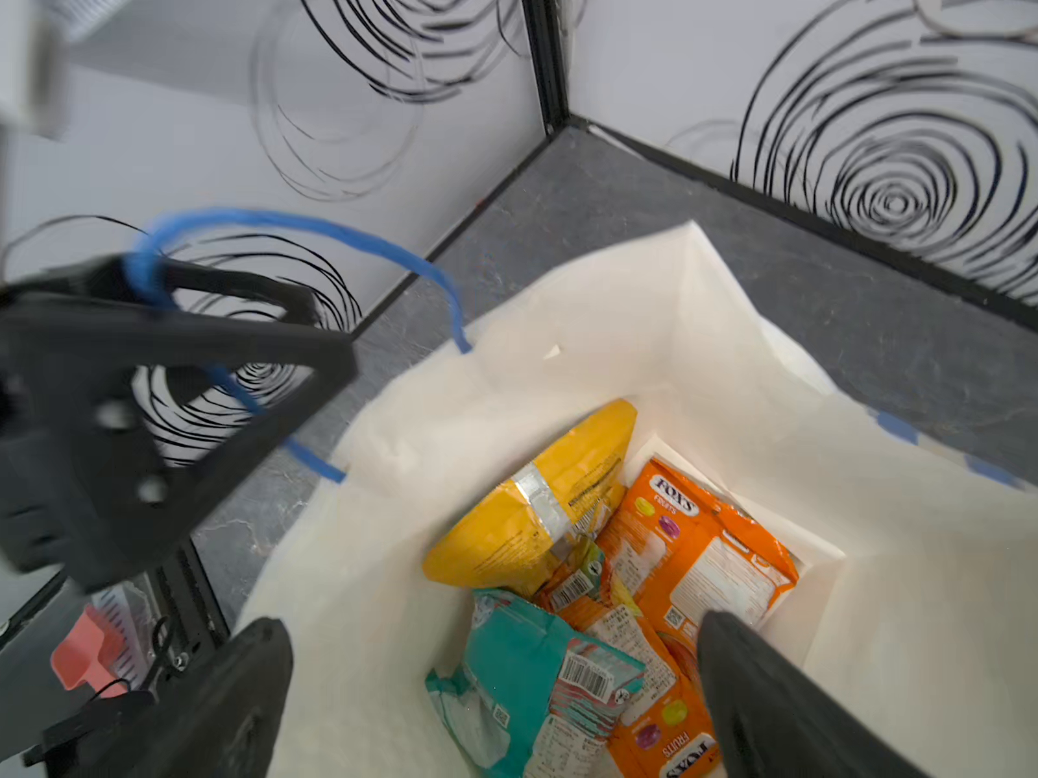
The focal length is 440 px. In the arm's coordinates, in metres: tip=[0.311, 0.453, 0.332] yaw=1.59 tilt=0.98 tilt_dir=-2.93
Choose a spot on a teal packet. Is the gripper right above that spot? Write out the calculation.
Teal packet: pixel (516, 679)
Where the gripper would land: (584, 633)
Offset right in the picture ≈ -0.048 m
Offset up in the picture ≈ -0.026 m
Picture right, in the arm's axes = (cos(yaw), sin(yaw)) = (cos(1.59), sin(1.59)) = (-0.019, 1.000)
Picture up, in the arm's axes = (-sin(yaw), cos(yaw)) = (-1.000, -0.019)
Move = offset right * picture right + offset up * picture up = -0.048 * (-0.019, 1.000) + (-0.026) * (-1.000, -0.019) = (0.027, -0.048) m
New position = tip + move = (0.311, 0.453) + (0.027, -0.048) = (0.338, 0.405) m
Length of the move = sqrt(0.027^2 + (-0.048)^2) = 0.055 m
Lined up (within 0.02 m)? 0.055 >= 0.02, so no
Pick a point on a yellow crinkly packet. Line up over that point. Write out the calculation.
Yellow crinkly packet: pixel (531, 498)
Where the gripper would land: (584, 633)
Offset right in the picture ≈ -0.018 m
Offset up in the picture ≈ 0.069 m
Picture right, in the arm's axes = (cos(yaw), sin(yaw)) = (cos(1.59), sin(1.59)) = (-0.019, 1.000)
Picture up, in the arm's axes = (-sin(yaw), cos(yaw)) = (-1.000, -0.019)
Move = offset right * picture right + offset up * picture up = -0.018 * (-0.019, 1.000) + 0.069 * (-1.000, -0.019) = (-0.069, -0.019) m
New position = tip + move = (0.311, 0.453) + (-0.069, -0.019) = (0.242, 0.434) m
Length of the move = sqrt((-0.069)^2 + (-0.019)^2) = 0.072 m
Lined up before the move (within 0.02 m)? 0.072 >= 0.02, so no
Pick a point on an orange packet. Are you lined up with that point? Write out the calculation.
Orange packet: pixel (712, 559)
Where the gripper would land: (584, 633)
Offset right in the picture ≈ 0.101 m
Offset up in the picture ≈ 0.047 m
Picture right, in the arm's axes = (cos(yaw), sin(yaw)) = (cos(1.59), sin(1.59)) = (-0.019, 1.000)
Picture up, in the arm's axes = (-sin(yaw), cos(yaw)) = (-1.000, -0.019)
Move = offset right * picture right + offset up * picture up = 0.101 * (-0.019, 1.000) + 0.047 * (-1.000, -0.019) = (-0.049, 0.100) m
New position = tip + move = (0.311, 0.453) + (-0.049, 0.100) = (0.262, 0.553) m
Length of the move = sqrt((-0.049)^2 + 0.100^2) = 0.111 m
Lined up (within 0.02 m)? 0.111 >= 0.02, so no
